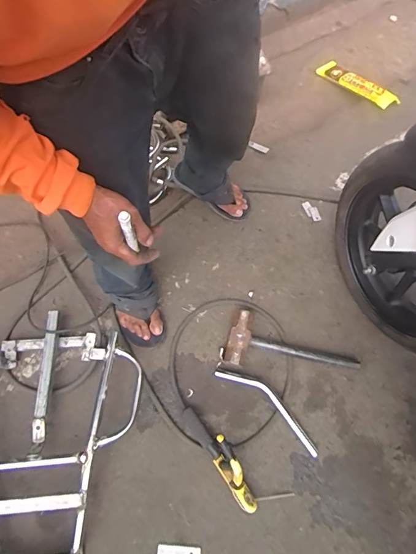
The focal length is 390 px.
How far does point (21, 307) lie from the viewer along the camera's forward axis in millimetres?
1020

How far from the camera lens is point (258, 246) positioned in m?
1.10

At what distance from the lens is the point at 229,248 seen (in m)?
1.10

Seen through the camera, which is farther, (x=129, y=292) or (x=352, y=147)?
(x=352, y=147)

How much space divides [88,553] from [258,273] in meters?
0.75

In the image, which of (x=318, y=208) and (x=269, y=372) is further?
(x=318, y=208)

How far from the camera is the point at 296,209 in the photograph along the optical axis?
1.16m

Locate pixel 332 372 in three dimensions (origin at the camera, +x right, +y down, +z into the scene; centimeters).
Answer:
(31.2, 24.0, 97.1)

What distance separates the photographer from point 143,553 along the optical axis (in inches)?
32.08

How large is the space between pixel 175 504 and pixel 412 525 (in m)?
0.52

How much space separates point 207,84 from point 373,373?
778mm

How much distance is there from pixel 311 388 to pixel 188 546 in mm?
440

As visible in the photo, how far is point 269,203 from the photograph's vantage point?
116.3 cm

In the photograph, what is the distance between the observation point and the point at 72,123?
48.5 cm

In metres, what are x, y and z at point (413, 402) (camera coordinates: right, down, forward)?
(0.499, 0.304, 0.941)

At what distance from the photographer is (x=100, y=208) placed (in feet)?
1.72

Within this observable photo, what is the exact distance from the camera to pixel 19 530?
0.83m

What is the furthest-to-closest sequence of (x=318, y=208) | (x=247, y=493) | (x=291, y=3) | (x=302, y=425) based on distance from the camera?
1. (x=291, y=3)
2. (x=318, y=208)
3. (x=302, y=425)
4. (x=247, y=493)

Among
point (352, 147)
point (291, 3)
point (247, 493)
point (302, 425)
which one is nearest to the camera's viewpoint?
point (247, 493)

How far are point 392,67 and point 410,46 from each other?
0.18 metres

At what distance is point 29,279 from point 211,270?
0.51m

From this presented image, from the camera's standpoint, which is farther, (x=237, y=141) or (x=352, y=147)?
(x=352, y=147)

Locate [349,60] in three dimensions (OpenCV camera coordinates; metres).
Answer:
(0.559, -0.855, 1.534)
